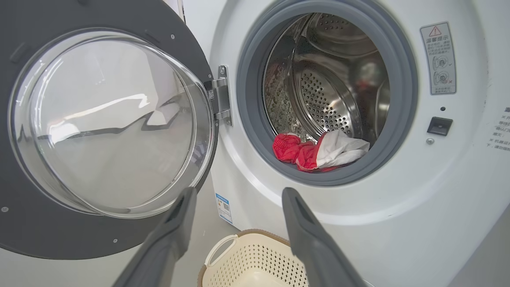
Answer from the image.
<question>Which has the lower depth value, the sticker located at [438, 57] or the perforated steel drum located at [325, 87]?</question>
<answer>The sticker.</answer>
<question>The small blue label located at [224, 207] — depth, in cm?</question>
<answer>72.7 centimeters.</answer>
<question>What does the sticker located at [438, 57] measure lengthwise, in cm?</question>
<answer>8.2 centimeters.</answer>
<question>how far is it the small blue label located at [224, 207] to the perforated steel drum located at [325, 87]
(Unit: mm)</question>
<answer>517 millimeters.</answer>
